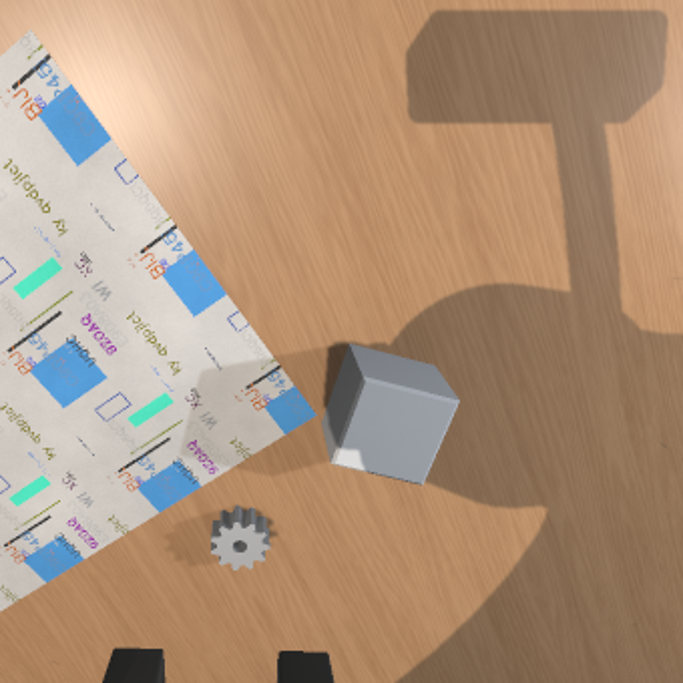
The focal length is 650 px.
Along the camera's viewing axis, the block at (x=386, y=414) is 28.6 cm out.
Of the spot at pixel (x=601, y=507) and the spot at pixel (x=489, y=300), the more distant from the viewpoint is the spot at pixel (x=601, y=507).
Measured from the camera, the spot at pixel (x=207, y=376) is 31.6 cm away.
